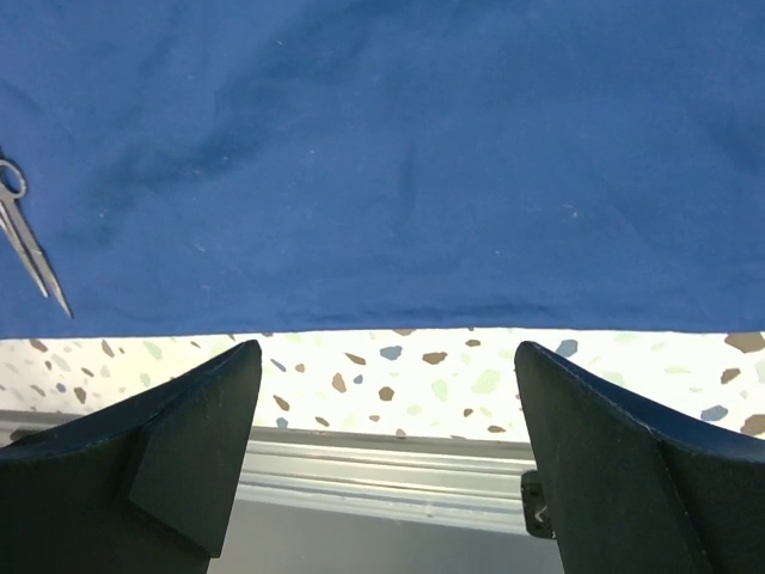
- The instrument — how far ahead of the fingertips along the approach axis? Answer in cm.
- 19.6 cm.
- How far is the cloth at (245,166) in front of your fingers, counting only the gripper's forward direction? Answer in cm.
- 16.2 cm.
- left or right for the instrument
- Left.
